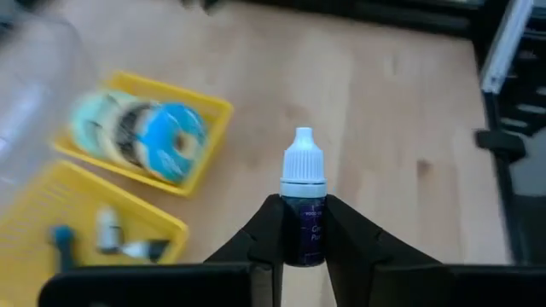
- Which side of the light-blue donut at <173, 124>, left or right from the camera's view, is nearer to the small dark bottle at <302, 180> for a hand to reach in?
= right
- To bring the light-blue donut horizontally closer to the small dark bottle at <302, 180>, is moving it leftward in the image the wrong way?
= yes
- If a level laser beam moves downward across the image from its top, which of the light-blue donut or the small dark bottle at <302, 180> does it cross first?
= the light-blue donut
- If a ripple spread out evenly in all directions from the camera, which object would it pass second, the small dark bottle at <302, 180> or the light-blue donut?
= the light-blue donut
